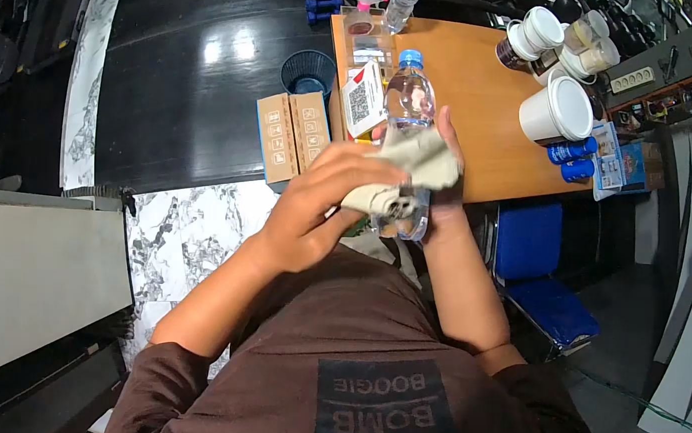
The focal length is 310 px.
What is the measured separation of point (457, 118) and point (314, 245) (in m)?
0.732

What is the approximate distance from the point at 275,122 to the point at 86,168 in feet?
4.439

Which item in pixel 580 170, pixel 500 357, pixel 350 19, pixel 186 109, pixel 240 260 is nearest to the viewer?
pixel 240 260

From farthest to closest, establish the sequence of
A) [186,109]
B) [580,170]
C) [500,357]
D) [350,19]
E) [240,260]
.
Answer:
[186,109]
[580,170]
[350,19]
[500,357]
[240,260]

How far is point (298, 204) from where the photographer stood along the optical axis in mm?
256

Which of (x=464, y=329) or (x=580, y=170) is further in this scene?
(x=580, y=170)

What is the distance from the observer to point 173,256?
1.429 meters

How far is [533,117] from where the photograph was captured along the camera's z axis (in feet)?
2.680

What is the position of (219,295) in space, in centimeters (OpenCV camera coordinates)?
(-13.7, 8.9, 30.9)

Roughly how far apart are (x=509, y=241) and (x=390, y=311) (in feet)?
3.360

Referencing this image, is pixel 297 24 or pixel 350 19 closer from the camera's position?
pixel 350 19

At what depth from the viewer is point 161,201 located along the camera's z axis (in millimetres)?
1434

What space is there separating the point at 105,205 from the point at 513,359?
1.658 m

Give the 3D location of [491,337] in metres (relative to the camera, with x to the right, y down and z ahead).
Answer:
(0.210, 0.174, 0.381)

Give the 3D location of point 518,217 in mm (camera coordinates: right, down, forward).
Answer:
(743, 12, 1175)

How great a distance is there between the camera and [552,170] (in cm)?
85.3

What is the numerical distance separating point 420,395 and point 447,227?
0.677ft

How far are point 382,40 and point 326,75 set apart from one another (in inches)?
28.55

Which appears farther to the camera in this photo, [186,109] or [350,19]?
[186,109]

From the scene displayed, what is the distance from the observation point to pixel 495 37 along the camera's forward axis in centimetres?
85.4

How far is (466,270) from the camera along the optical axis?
0.373 meters

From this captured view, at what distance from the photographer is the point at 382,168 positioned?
0.275 metres

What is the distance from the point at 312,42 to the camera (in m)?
1.575
